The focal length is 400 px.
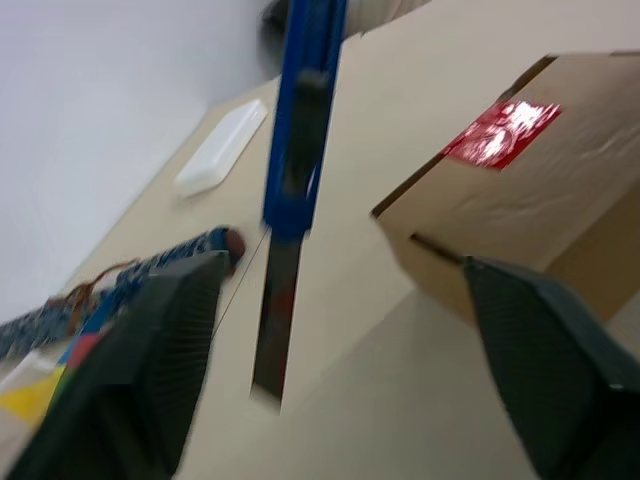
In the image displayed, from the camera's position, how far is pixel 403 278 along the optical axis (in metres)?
0.264

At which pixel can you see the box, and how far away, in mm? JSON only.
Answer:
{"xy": [521, 215], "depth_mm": 166}

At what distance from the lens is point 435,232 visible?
0.183 meters

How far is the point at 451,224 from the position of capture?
0.182m

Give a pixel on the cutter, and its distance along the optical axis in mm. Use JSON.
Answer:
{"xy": [297, 129], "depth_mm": 96}

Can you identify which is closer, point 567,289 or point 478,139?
point 567,289

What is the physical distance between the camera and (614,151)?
6.38 inches

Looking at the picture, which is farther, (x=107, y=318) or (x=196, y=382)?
(x=107, y=318)

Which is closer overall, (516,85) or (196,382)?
(196,382)

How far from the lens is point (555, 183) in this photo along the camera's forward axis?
167mm

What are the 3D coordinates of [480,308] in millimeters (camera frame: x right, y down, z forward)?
(39, 16, 94)

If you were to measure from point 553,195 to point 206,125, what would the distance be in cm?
78.1

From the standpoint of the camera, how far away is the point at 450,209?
18.9 centimetres

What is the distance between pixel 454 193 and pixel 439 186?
1.2 centimetres

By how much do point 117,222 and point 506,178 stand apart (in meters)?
0.669

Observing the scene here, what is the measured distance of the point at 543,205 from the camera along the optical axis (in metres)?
0.163

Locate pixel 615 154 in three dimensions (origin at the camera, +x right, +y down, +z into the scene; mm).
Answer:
(123, -36, 161)

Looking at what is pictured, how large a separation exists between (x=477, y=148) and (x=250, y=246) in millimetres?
264

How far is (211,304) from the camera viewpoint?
0.092 metres

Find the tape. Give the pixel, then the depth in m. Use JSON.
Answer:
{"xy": [500, 131], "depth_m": 0.211}
